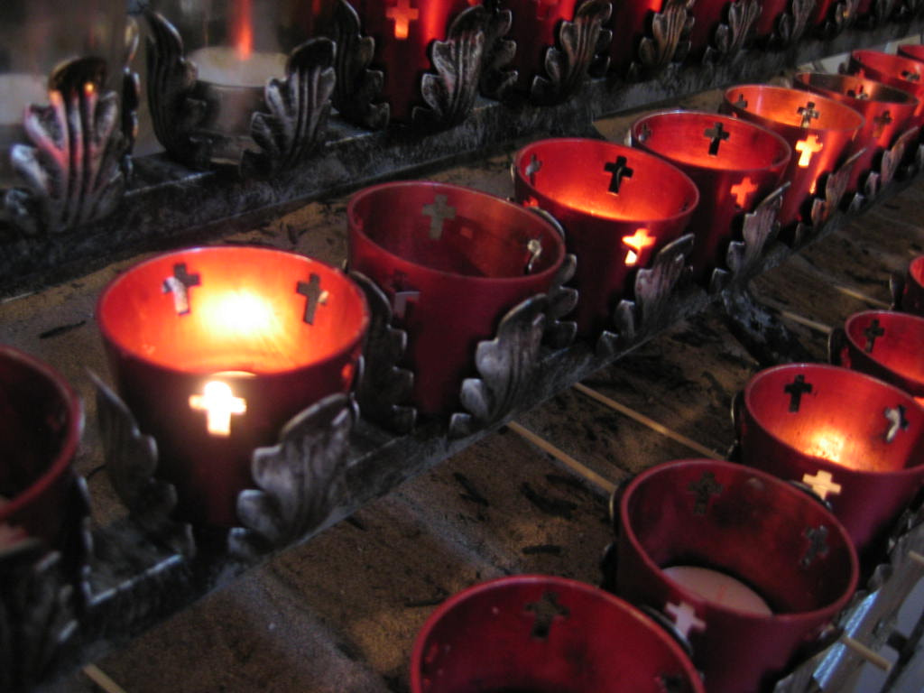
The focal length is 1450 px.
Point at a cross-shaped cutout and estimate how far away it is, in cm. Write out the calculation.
Position in the image: (218, 407)
Endpoints: (207, 383), (230, 434)
Span in pixels = √((230 - 207)² + (434 - 383)²) = 56 px
Physical span ≈ 1.3 cm
Distance = focal length · physical span / span in pixels = 1450 · 1.3 / 56 = 33.7 cm
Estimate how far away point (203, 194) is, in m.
0.436
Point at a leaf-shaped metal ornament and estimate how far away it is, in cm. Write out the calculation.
Position in the image: (138, 472)
Endpoints: (89, 374), (182, 553)
Span in pixels = √((182 - 89)² + (553 - 374)²) = 202 px
Physical span ≈ 4.8 cm
Distance = focal length · physical span / span in pixels = 1450 · 4.8 / 202 = 34.5 cm
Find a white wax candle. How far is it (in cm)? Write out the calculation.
Position in the image: (719, 588)
Endpoints: (664, 568), (771, 612)
Span in pixels = √((771 - 664)² + (612 - 568)²) = 116 px
Physical span ≈ 3.6 cm
Distance = focal length · physical span / span in pixels = 1450 · 3.6 / 116 = 45.0 cm
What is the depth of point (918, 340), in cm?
55.5
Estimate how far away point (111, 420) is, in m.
0.339
